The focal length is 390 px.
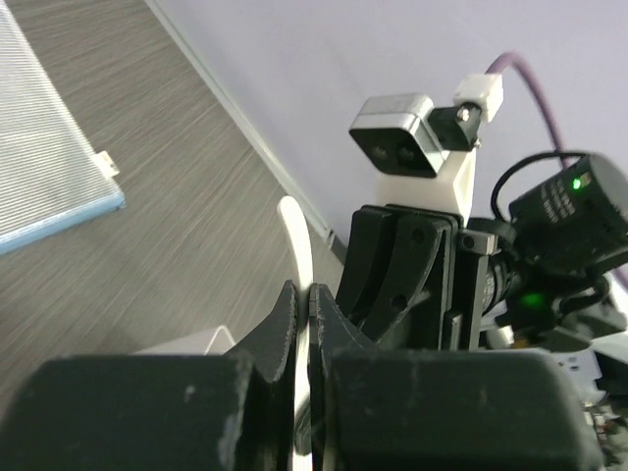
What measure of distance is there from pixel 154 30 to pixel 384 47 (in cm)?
32.0

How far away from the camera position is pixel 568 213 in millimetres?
211

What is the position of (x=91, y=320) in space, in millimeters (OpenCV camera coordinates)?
(-199, 74, 341)

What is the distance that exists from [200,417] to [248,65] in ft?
2.23

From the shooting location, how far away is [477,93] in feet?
0.60

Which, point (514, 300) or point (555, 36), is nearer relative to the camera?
point (514, 300)

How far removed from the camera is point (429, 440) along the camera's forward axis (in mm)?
30

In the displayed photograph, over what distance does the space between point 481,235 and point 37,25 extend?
1.513 feet

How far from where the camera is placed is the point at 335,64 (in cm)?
59.6

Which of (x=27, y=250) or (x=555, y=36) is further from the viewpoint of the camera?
(x=555, y=36)

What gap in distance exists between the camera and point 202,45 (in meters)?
0.63

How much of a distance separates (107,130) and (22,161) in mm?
97

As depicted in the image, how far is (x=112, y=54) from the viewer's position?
0.44 metres

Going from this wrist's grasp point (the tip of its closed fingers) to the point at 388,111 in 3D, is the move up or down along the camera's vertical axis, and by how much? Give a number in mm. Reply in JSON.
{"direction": "up", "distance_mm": 81}

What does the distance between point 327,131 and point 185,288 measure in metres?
0.38

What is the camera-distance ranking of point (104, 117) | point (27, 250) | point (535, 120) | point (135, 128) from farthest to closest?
point (535, 120) → point (135, 128) → point (104, 117) → point (27, 250)

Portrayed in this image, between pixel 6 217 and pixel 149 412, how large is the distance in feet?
1.21

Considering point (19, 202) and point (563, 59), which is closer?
point (19, 202)

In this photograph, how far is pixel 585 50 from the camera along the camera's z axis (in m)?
0.49

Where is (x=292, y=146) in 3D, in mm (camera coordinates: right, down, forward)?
(-40, -167, 709)

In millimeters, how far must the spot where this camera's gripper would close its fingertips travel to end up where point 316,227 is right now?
568

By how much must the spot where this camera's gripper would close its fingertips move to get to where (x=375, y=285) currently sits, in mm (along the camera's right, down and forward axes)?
(36, 7, 56)

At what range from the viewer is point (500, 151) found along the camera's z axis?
60.3cm

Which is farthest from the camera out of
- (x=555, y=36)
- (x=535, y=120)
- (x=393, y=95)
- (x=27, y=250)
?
(x=535, y=120)

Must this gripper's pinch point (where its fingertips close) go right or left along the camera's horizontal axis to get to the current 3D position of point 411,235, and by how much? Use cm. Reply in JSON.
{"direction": "right", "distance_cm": 5.1}

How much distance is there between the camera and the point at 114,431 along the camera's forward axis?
30 mm

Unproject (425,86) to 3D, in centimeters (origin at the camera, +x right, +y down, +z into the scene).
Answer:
(16.7, -22.8, 58.1)
